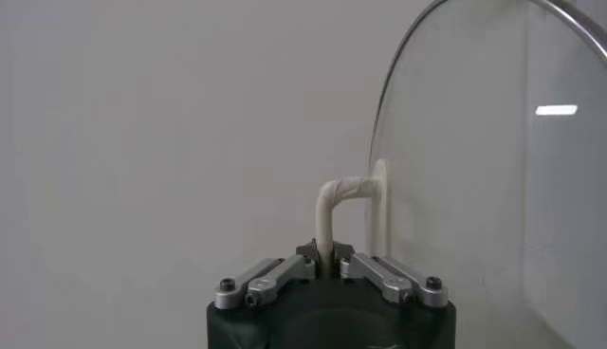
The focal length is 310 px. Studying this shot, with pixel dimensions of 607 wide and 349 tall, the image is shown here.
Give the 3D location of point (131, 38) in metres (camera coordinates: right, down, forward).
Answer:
(-0.280, -0.222, 0.499)

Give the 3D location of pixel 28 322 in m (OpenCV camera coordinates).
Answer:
(-0.488, 0.260, 0.547)

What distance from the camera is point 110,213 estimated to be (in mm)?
512

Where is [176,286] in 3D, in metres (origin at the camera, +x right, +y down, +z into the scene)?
(-0.216, 0.187, 0.523)

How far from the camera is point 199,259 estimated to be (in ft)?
1.690

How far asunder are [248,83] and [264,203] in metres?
0.187

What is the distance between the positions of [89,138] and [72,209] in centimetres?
12.2

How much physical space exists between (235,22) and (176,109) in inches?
6.35

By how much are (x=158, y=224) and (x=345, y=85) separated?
0.373 m

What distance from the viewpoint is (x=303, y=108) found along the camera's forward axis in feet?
1.571

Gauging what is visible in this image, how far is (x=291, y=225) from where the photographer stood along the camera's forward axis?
1.643 ft

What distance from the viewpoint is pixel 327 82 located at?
473mm

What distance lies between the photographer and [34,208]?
0.525 m

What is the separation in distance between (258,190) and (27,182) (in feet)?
1.305

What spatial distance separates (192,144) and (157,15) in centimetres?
21.3

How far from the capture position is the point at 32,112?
51.4cm

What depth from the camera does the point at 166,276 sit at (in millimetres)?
521

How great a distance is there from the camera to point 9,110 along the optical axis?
516 millimetres
